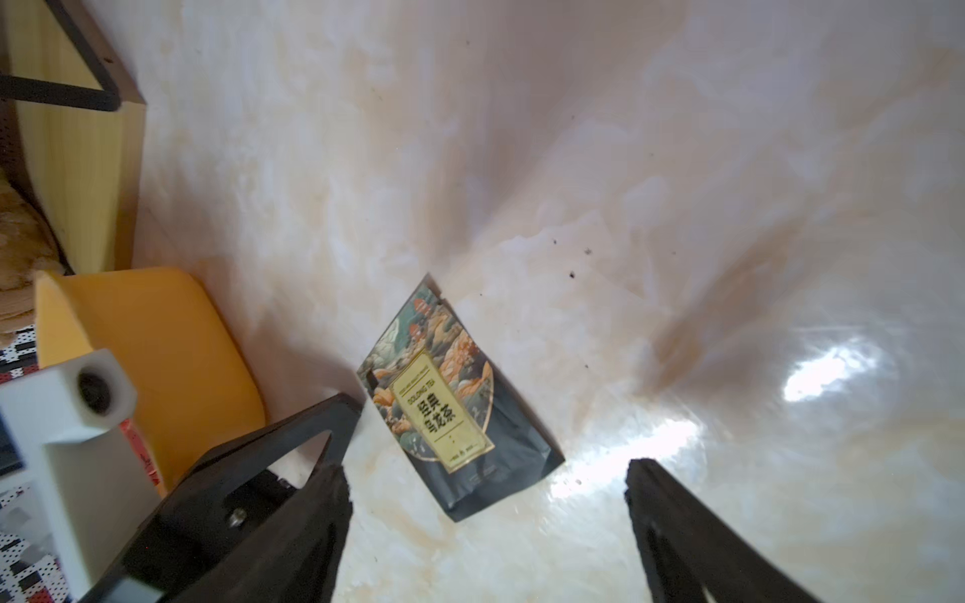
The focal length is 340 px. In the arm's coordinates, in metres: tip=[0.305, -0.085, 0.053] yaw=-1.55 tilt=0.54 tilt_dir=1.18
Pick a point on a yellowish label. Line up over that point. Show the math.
Yellowish label: at (450, 432)
Going straight down, the gripper lands at: (542, 407)
Offset right in the picture ≈ -0.046 m
Offset up in the picture ≈ -0.026 m
Picture right, in the arm's axes = (cos(yaw), sin(yaw)) = (cos(-1.55), sin(-1.55)) = (0.021, -1.000)
Picture up, in the arm's axes = (-sin(yaw), cos(yaw)) = (1.000, 0.021)
Move = offset right × picture right + offset up × picture up = -0.046 × (0.021, -1.000) + (-0.026) × (1.000, 0.021) = (-0.027, 0.045) m
New position = tip + move = (0.305, -0.085) + (-0.027, 0.045) = (0.278, -0.040) m
Distance to move = √((-0.027)² + 0.045²) = 0.052 m
Lined up to begin with (within 0.02 m)? 0.052 ≥ 0.02, so no
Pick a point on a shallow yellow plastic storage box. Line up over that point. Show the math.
Shallow yellow plastic storage box: at (146, 312)
Going straight down, the gripper lands at: (542, 407)
Offset right in the picture ≈ -0.237 m
Offset up in the picture ≈ 0.013 m
Picture right, in the arm's axes = (cos(yaw), sin(yaw)) = (cos(-1.55), sin(-1.55)) = (0.021, -1.000)
Picture up, in the arm's axes = (-sin(yaw), cos(yaw)) = (1.000, 0.021)
Move = offset right × picture right + offset up × picture up = -0.237 × (0.021, -1.000) + 0.013 × (1.000, 0.021) = (0.008, 0.237) m
New position = tip + move = (0.305, -0.085) + (0.008, 0.237) = (0.313, 0.152) m
Distance to move = √(0.008² + 0.237²) = 0.237 m
Lined up to begin with (within 0.02 m)? 0.237 ≥ 0.02, so no
